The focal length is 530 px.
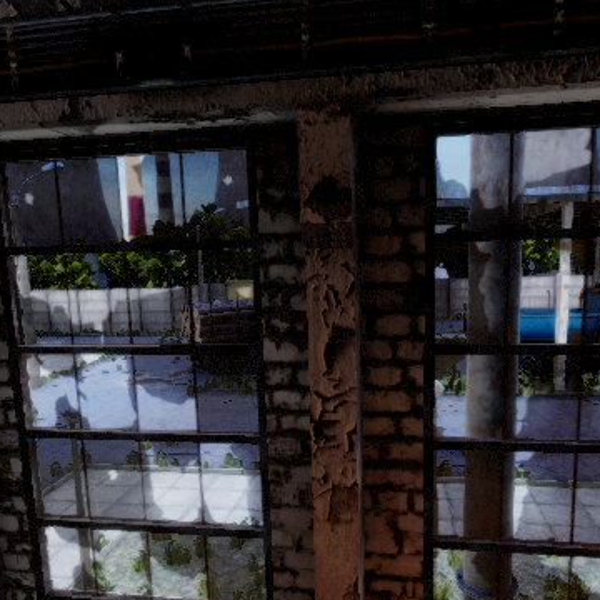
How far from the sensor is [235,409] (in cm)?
2079

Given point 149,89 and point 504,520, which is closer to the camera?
point 149,89

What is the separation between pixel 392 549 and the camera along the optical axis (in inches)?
210

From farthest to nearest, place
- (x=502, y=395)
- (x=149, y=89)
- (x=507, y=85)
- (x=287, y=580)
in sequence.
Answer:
(x=502, y=395) → (x=287, y=580) → (x=149, y=89) → (x=507, y=85)

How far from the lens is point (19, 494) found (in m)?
6.08

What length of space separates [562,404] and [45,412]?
20.3 meters

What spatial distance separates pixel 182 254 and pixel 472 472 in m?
45.5

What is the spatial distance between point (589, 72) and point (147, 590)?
31.0 ft

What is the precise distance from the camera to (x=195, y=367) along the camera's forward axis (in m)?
28.8

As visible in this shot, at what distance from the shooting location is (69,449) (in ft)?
55.1

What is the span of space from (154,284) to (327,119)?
44271 millimetres

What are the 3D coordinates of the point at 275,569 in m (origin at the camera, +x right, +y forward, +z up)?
(-0.26, 5.58, -2.94)

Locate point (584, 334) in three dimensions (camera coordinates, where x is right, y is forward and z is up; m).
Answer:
(13.24, 24.39, -1.66)

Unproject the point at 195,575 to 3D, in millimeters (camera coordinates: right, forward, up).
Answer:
(-1823, 9053, -4874)

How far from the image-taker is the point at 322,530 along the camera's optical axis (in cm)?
461

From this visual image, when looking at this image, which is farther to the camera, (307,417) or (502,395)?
(502,395)

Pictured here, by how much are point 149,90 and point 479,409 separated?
185 inches

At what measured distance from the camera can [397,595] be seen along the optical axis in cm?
535

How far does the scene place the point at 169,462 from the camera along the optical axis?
15.3m

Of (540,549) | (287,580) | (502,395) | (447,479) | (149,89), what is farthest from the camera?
(447,479)

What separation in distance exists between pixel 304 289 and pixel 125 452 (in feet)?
43.3

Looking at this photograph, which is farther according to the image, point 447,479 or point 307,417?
point 447,479

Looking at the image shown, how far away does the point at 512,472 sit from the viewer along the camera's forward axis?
20.1ft
